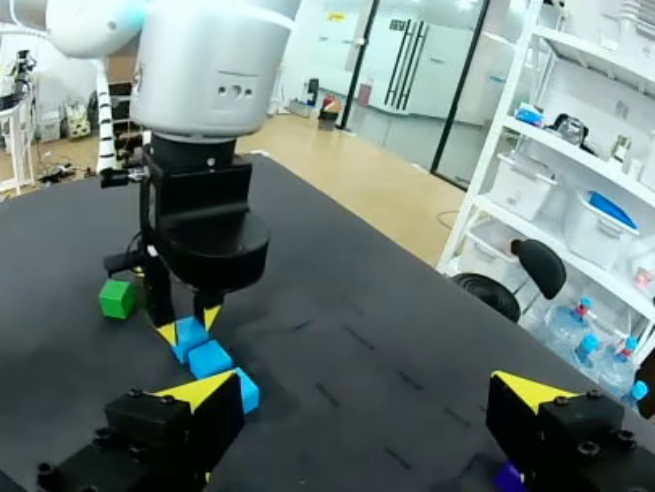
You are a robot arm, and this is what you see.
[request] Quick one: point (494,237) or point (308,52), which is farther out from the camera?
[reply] point (308,52)
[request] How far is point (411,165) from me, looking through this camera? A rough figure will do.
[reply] 3.6 m
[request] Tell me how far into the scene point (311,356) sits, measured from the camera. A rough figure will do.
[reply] 0.3 m
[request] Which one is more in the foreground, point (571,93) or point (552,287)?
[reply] point (552,287)
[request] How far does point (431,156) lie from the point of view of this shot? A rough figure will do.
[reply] 3.4 m
